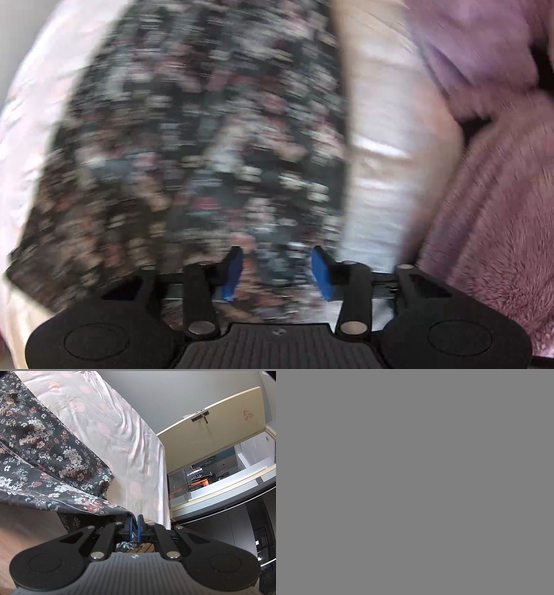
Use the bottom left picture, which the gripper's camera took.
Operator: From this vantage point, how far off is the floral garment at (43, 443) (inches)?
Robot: 10 inches
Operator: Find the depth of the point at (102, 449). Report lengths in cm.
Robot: 42 centimetres
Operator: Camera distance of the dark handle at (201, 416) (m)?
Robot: 1.24 metres
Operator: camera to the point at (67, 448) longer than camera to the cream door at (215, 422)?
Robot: no
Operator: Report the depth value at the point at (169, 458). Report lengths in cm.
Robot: 179 centimetres
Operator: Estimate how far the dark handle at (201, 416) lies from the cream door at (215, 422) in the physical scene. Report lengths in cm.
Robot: 24 centimetres
